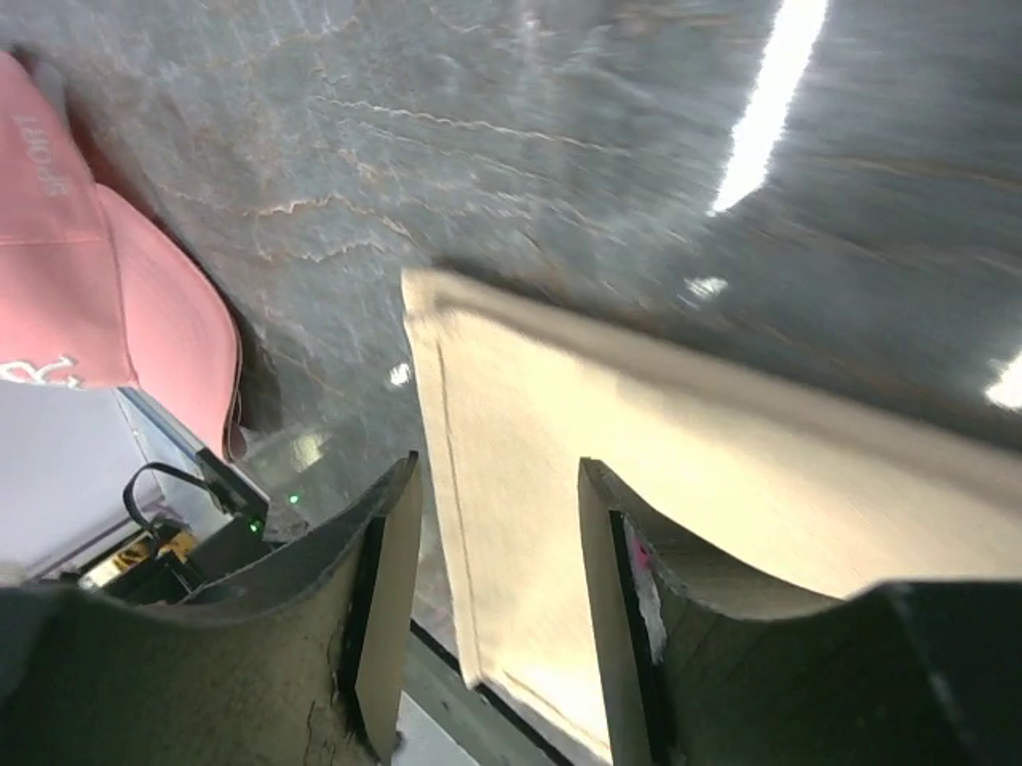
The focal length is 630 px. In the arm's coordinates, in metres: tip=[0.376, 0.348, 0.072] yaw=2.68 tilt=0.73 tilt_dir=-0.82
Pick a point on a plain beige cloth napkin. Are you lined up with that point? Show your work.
Plain beige cloth napkin: pixel (835, 495)
Spot straight below the gripper: (595, 390)
Offset right in the image ≈ 0.065 m
Offset up in the image ≈ -0.007 m
Image right, in the arm's axes = (cos(yaw), sin(yaw)) = (cos(2.68), sin(2.68)) = (-0.895, 0.445)
Image up, in the arm's axes = (-sin(yaw), cos(yaw)) = (-0.445, -0.895)
Move = offset right × image right + offset up × image up = 0.065 × (-0.895, 0.445) + (-0.007) × (-0.445, -0.895) = (-0.055, 0.035) m
Goal = tip + move = (0.376, 0.348) + (-0.055, 0.035) = (0.321, 0.383) m
Length of the move = √((-0.055)² + 0.035²) = 0.065 m
Lined up (within 0.02 m)? 0.065 ≥ 0.02, so no
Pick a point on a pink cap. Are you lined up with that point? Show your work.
Pink cap: pixel (104, 304)
Spot straight below the gripper: (595, 390)
Offset right in the image ≈ -0.304 m
Offset up in the image ≈ -0.065 m (measured in the arm's xy plane; from this camera angle, the point appears above the landing spot)
Image right, in the arm's axes = (cos(yaw), sin(yaw)) = (cos(2.68), sin(2.68)) = (-0.895, 0.445)
Image up, in the arm's axes = (-sin(yaw), cos(yaw)) = (-0.445, -0.895)
Move = offset right × image right + offset up × image up = -0.304 × (-0.895, 0.445) + (-0.065) × (-0.445, -0.895) = (0.301, -0.077) m
Goal = tip + move = (0.376, 0.348) + (0.301, -0.077) = (0.677, 0.271) m
Length of the move = √(0.301² + (-0.077)²) = 0.311 m
Lined up (within 0.02 m)? 0.311 ≥ 0.02, so no
